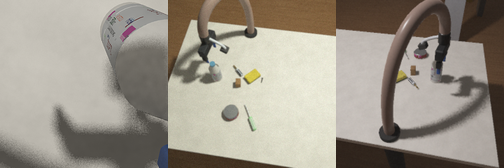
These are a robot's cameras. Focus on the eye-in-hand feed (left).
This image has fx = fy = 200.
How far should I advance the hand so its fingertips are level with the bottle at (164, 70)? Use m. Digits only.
0.009

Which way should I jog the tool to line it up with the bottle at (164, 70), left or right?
right

